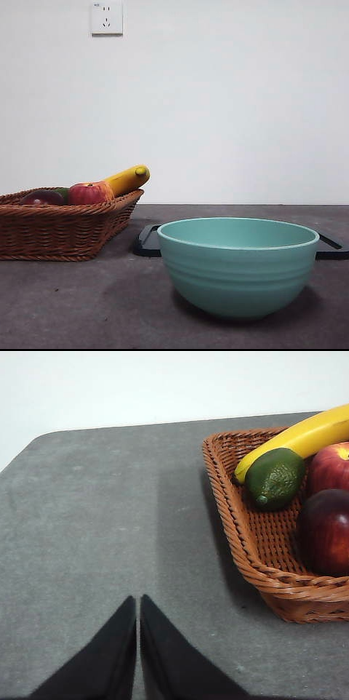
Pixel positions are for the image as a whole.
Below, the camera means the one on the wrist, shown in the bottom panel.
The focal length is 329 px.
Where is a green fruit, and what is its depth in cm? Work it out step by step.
Pixel: (274, 476)
Opposite edges: (255, 503), (294, 453)
Span in the image = √((294 - 255)² + (503 - 453)²) = 63 px
Real span ≈ 6.8 cm
Distance from the camera = focal length × real span / span in the image = 329 × 6.8 / 63 = 35.5 cm
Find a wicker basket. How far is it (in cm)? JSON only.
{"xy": [257, 559], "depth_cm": 22.1}
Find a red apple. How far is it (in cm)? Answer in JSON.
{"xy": [339, 466], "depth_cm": 29.9}
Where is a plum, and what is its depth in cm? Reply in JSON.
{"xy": [333, 530], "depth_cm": 24.6}
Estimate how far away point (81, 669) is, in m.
0.08
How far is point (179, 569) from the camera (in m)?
0.31
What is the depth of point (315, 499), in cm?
26.8
